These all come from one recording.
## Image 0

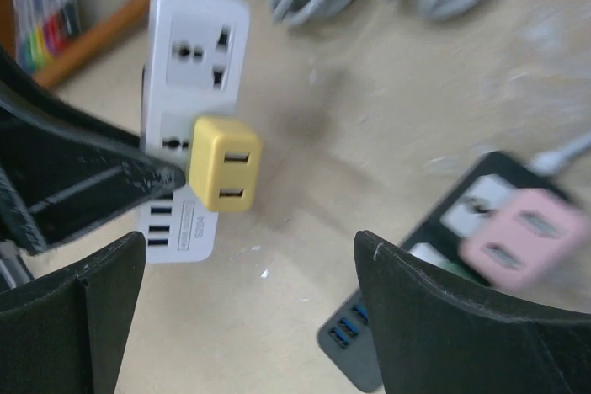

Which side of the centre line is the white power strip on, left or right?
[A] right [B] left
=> [B]
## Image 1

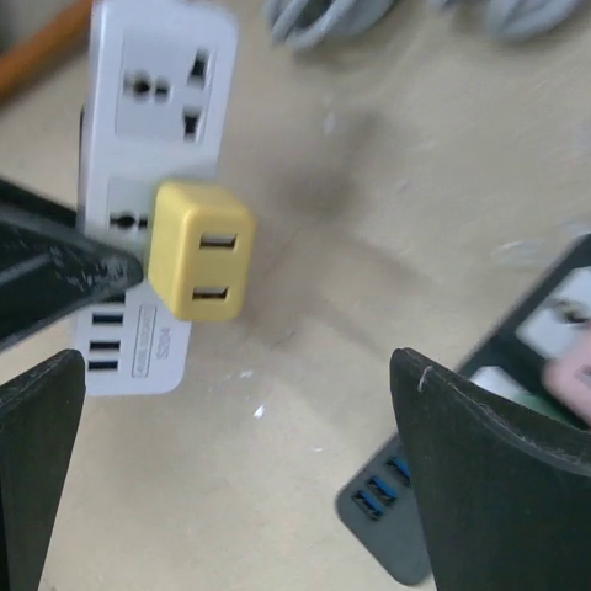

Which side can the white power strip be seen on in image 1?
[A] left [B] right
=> [A]
